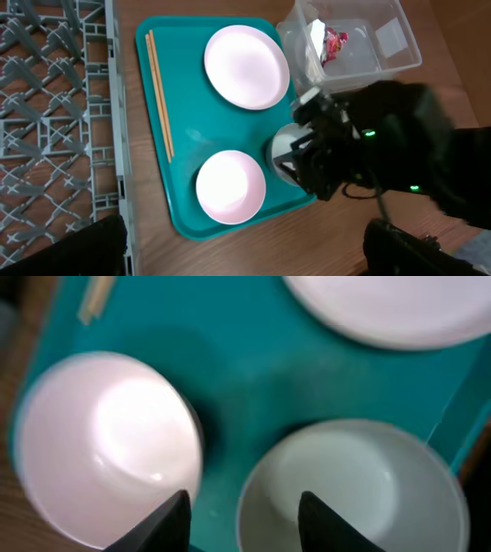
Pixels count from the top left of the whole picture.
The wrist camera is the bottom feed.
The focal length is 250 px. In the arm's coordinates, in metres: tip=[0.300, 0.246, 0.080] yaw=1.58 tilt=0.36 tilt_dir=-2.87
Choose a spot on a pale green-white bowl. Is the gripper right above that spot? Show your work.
Pale green-white bowl: pixel (361, 483)
Going straight down, the gripper lands at: (255, 449)
Offset right in the picture ≈ 0.074 m
Offset up in the picture ≈ -0.019 m
Picture right, in the arm's axes = (cos(yaw), sin(yaw)) = (cos(1.58), sin(1.58)) = (-0.009, 1.000)
Picture up, in the arm's axes = (-sin(yaw), cos(yaw)) = (-1.000, -0.009)
Move = offset right × picture right + offset up × picture up = 0.074 × (-0.009, 1.000) + (-0.019) × (-1.000, -0.009) = (0.018, 0.074) m
New position = tip + move = (0.300, 0.246) + (0.018, 0.074) = (0.318, 0.320) m
Distance to move = √(0.018² + 0.074²) = 0.076 m
Lined up (within 0.02 m)? 0.076 ≥ 0.02, so no
